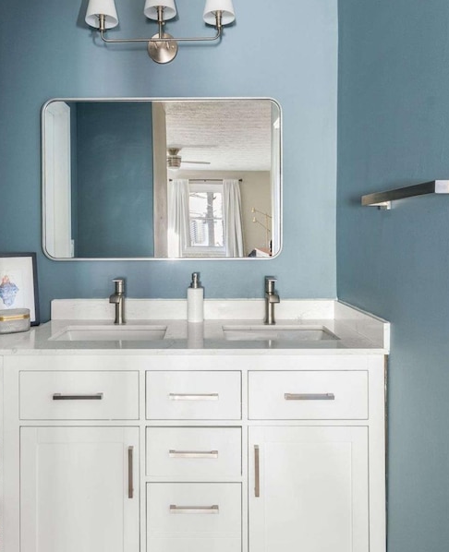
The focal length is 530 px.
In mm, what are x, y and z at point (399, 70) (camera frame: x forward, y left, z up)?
(1507, -481, 566)

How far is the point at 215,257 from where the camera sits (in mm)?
2217

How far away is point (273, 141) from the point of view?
2.21 m

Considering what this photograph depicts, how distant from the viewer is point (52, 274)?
2.19m

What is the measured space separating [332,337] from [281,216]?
538mm

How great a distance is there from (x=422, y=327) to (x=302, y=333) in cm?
79

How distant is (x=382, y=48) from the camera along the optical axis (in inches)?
65.0

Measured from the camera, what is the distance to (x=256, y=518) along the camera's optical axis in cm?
165

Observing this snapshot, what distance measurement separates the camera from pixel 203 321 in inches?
85.1

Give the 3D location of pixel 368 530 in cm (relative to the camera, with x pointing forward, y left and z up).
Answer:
(166, -44, -78)

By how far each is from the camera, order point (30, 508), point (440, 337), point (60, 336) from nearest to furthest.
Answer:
point (440, 337)
point (30, 508)
point (60, 336)

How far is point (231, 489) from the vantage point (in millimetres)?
1647

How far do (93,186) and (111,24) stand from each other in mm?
643

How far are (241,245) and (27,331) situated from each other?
2.99 ft

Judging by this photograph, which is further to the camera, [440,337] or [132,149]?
[132,149]

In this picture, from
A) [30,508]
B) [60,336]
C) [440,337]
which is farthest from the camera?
[60,336]

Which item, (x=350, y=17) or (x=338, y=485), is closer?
(x=338, y=485)

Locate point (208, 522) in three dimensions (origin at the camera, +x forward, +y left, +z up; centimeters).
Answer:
(164, 5, -76)

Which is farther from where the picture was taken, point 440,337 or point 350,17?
point 350,17

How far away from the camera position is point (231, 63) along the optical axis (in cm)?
220

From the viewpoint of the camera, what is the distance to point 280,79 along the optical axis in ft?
7.28

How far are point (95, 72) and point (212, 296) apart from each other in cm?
104

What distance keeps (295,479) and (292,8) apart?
1816 mm
